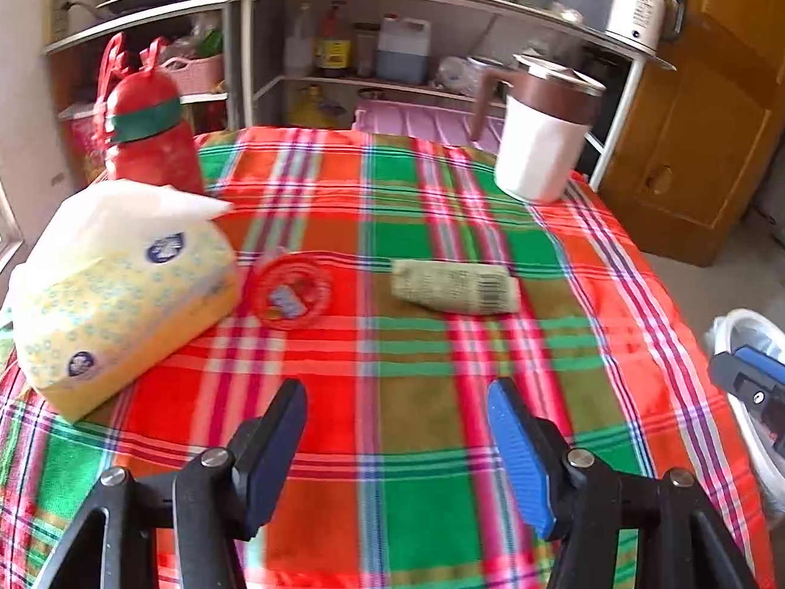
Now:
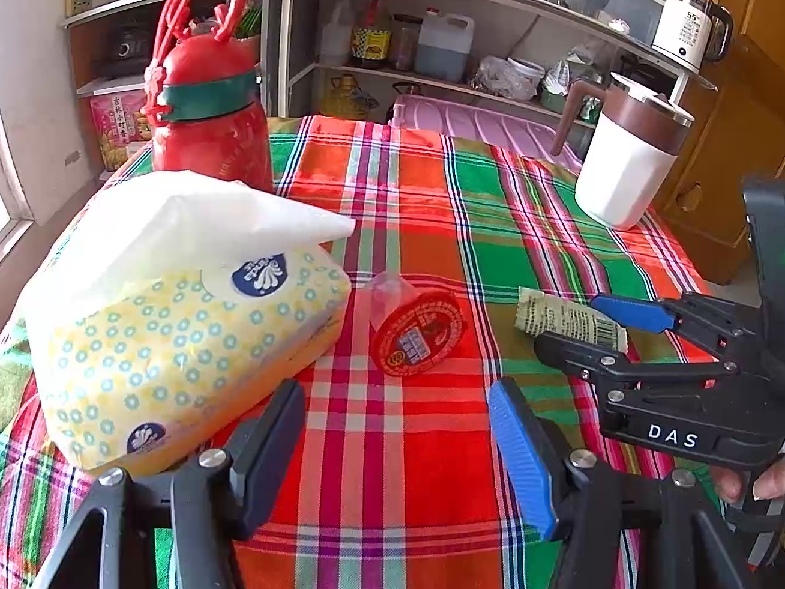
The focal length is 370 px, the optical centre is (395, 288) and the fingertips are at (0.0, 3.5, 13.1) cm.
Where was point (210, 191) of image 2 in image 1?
[131, 192]
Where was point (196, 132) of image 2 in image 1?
[136, 150]
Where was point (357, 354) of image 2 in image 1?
[251, 315]
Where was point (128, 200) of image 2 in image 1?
[79, 205]
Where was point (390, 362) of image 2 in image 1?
[269, 318]
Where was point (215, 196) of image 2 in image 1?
[132, 195]
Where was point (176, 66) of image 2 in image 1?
[117, 99]
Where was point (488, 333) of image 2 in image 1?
[368, 296]
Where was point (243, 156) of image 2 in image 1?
[174, 166]
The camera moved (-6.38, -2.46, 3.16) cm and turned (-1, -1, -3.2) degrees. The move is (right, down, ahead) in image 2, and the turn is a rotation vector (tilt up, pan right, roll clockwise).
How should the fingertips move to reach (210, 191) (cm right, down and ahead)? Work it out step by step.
Same point in image 1: (131, 192)
Lens distortion: too large to triangulate
Estimated depth ~ 12.2 cm
Right of the camera ~ -6.9 cm
Down from the camera ~ -3.6 cm
From the fingertips = (right, down, depth) - fingertips = (-6.9, -3.6, 12.2) - (0.0, 3.5, 13.1) = (-6.9, -7.1, -0.9) cm
Would closing now pinch that exact spot? no
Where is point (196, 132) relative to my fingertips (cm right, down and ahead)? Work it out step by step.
Same point in image 1: (136, 150)
Lens distortion: too large to triangulate
Estimated depth ~ 17.0 cm
Right of the camera ~ -11.0 cm
Down from the camera ~ -8.6 cm
From the fingertips = (right, down, depth) - fingertips = (-11.0, -8.6, 17.0) - (0.0, 3.5, 13.1) = (-11.0, -12.1, 3.9) cm
Would closing now pinch that exact spot? no
